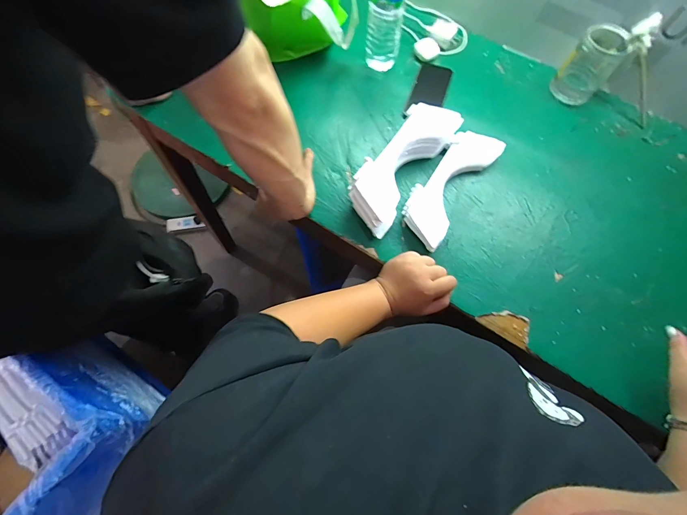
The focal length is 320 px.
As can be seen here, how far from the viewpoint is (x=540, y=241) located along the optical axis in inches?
21.68

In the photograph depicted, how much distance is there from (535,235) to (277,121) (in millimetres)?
472

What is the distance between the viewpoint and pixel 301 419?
0.171m

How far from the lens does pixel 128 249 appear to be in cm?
49.4

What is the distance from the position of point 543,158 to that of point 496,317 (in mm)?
332

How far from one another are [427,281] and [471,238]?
14.0 cm

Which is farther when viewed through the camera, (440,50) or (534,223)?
(440,50)

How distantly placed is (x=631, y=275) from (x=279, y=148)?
599 mm

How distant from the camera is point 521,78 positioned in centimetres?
67.4

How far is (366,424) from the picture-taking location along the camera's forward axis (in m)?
0.185

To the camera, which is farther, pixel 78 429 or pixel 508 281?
pixel 508 281

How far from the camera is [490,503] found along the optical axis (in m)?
0.160

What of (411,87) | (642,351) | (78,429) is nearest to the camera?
(78,429)

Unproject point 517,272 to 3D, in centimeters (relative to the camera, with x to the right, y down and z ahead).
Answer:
(28.5, 2.5, 52.9)

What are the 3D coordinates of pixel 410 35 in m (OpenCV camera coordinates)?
(0.145, -0.479, 0.697)

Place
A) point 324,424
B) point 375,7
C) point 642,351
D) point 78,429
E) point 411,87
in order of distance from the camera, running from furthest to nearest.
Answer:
point 411,87 → point 375,7 → point 642,351 → point 78,429 → point 324,424

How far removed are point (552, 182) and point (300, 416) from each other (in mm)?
633

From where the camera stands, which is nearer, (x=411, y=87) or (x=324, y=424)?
(x=324, y=424)

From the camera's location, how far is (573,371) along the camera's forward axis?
0.474 m

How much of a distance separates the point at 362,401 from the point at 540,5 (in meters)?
0.832

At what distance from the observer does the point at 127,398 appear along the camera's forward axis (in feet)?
1.771

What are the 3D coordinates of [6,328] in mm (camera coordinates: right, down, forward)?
(-428, 90, 409)

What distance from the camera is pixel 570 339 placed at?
0.493 m
